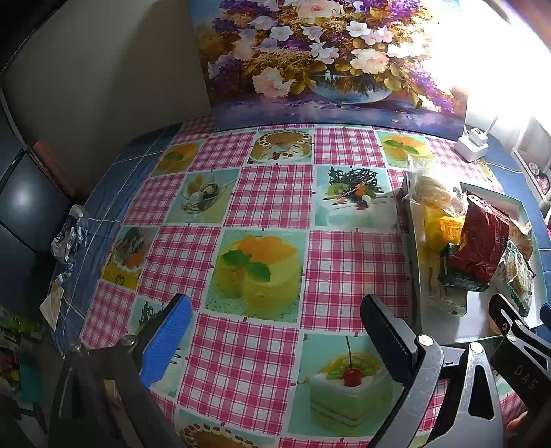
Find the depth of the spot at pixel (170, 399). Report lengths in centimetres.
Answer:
The depth is 18.1 cm.
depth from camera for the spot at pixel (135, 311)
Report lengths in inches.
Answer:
I'd say 10.0 in.
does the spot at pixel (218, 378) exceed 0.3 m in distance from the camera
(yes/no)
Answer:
No.
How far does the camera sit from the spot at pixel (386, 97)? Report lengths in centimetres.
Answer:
Estimated at 31.4 cm.
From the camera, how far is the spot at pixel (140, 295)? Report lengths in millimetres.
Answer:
It's about 266 mm away.
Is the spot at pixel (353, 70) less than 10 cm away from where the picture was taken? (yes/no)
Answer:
No.
